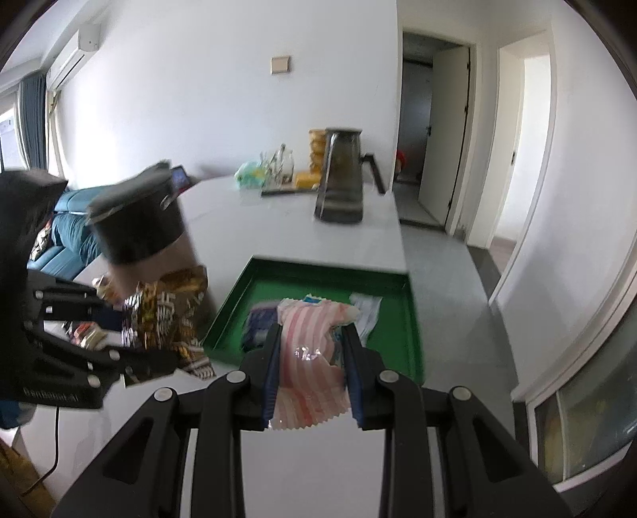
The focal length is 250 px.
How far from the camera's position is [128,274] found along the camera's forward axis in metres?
0.235

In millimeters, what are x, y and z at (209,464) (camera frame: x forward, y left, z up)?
(40, 24, -47)

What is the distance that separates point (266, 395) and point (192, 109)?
1340 millimetres

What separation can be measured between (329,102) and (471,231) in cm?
190.6

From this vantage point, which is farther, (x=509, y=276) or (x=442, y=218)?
(x=442, y=218)

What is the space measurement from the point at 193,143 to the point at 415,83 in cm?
324.6

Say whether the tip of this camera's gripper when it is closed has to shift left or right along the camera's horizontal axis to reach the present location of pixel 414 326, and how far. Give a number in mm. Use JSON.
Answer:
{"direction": "right", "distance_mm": 155}

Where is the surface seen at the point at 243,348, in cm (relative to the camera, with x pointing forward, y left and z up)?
(32.6, 9.6, -11.6)

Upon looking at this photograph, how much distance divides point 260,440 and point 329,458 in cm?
8.1

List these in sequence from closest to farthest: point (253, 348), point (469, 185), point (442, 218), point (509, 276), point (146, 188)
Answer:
point (146, 188) → point (253, 348) → point (509, 276) → point (469, 185) → point (442, 218)

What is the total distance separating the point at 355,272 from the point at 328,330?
13.26 inches

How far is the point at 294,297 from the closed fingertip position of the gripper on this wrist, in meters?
0.289

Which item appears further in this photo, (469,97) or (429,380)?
(469,97)

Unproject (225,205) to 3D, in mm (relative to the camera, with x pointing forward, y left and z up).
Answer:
(749, 282, 202)

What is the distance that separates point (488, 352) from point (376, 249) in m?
1.198

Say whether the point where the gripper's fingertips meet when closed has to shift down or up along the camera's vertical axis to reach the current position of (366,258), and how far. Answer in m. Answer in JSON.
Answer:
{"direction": "up", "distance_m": 0.054}

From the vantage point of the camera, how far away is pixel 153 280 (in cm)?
25.3

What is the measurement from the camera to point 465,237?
2.107m

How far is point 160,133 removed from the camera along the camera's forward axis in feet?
3.440

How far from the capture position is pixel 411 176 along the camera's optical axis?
11.479ft

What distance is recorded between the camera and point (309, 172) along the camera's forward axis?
0.925 m

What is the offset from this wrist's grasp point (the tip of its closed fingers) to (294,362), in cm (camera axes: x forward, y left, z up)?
(-2.6, 0.9, -0.6)

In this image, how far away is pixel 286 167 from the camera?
0.868 m

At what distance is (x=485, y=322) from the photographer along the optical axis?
1.295 metres

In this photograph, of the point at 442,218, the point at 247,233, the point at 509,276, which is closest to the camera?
the point at 247,233

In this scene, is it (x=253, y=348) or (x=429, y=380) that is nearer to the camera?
(x=253, y=348)

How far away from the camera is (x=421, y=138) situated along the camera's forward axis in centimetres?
305.2
